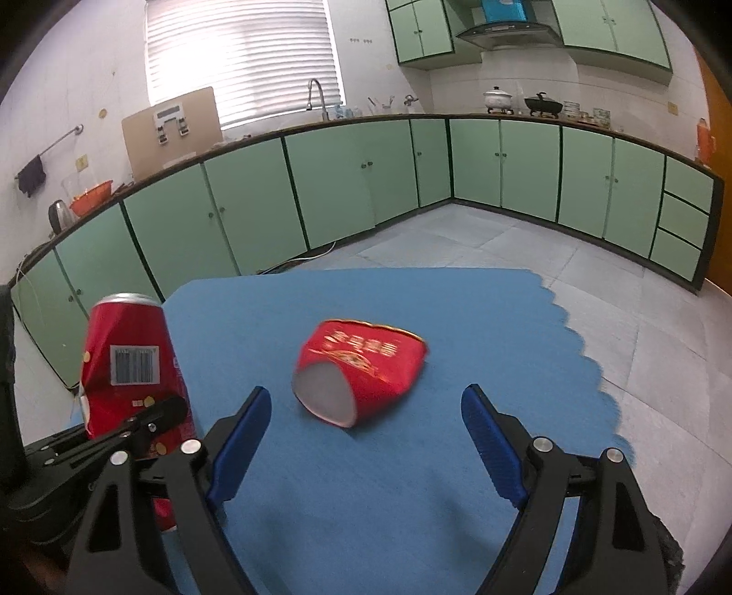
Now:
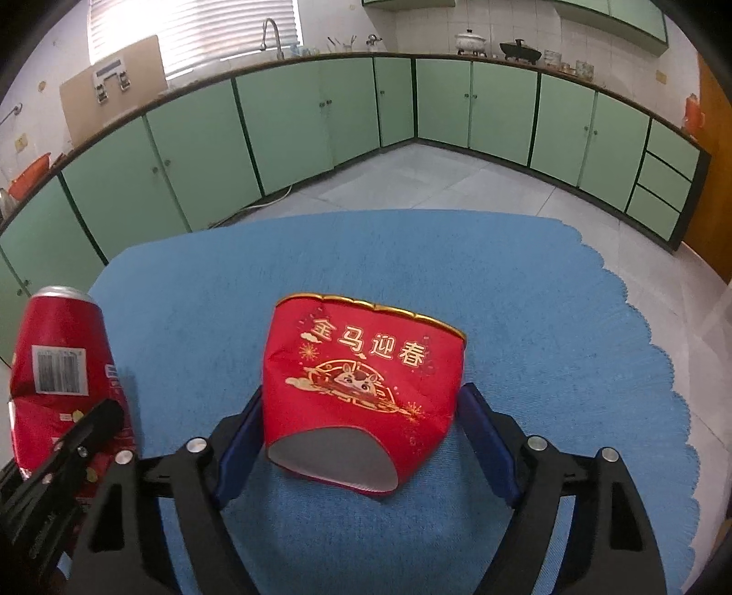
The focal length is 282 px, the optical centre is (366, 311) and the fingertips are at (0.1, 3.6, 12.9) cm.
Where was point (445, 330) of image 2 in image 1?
[411, 337]
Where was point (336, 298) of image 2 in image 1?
[350, 320]
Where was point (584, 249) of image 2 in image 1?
[542, 291]
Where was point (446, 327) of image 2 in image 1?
[412, 335]
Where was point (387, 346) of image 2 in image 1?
[375, 346]
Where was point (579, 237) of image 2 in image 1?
[541, 282]
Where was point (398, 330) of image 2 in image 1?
[383, 337]
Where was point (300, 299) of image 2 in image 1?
[329, 322]
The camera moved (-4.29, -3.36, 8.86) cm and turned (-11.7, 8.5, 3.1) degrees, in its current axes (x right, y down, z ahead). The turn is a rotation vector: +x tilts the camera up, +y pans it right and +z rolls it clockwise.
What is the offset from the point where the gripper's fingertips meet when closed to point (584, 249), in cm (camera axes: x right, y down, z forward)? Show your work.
Match in image 1: (542, 291)
Lens distortion: too large to triangulate
Estimated depth ≈ 17.8 cm
Right of the camera ≈ 18.1 cm
Down from the camera ≈ -5.1 cm
Offset = (right, down, depth) - fingertips = (18.1, -5.1, 17.8) - (0.1, 3.6, 12.9) = (18.0, -8.7, 4.9) cm
Between the fingers? no
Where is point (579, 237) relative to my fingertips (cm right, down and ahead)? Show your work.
Match in image 1: (541, 282)
Lens distortion: too large to triangulate
Estimated depth ≈ 18.9 cm
Right of the camera ≈ 18.8 cm
Down from the camera ≈ -6.5 cm
Offset = (right, down, depth) - fingertips = (18.8, -6.5, 18.9) - (0.1, 3.6, 12.9) = (18.7, -10.1, 6.0) cm
Between the fingers? no
